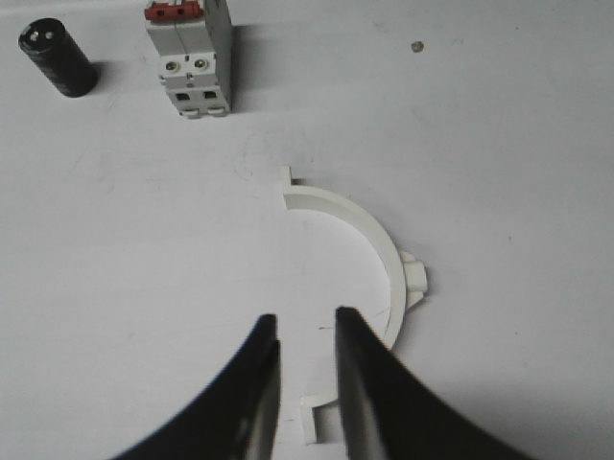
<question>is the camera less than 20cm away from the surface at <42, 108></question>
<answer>no</answer>
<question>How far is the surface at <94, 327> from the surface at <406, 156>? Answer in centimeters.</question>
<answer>21.2cm</answer>
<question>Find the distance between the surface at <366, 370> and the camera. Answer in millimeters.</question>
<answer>84mm</answer>
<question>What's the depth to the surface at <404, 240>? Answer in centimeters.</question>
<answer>27.8cm</answer>
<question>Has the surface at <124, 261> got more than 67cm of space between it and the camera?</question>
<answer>no</answer>
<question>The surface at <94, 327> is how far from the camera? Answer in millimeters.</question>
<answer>271mm</answer>
